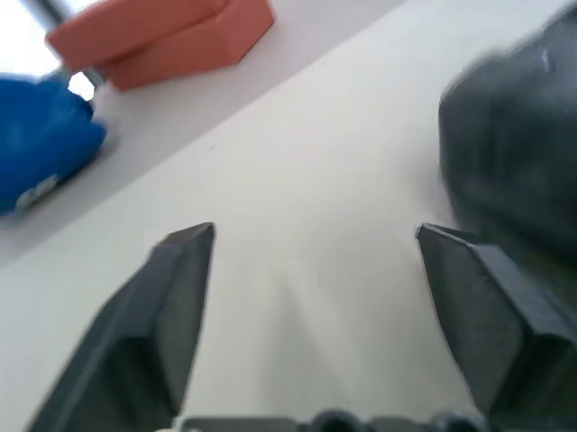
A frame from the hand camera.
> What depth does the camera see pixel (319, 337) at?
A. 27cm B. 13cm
B
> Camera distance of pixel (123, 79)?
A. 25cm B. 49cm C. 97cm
B
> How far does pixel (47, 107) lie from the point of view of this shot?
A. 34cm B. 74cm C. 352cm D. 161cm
A
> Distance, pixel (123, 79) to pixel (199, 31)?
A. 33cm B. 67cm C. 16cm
C
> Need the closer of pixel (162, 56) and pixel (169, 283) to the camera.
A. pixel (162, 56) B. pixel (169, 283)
B
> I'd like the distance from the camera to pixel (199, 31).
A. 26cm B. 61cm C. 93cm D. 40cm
D
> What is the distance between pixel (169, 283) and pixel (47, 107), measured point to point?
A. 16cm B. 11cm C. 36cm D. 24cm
C
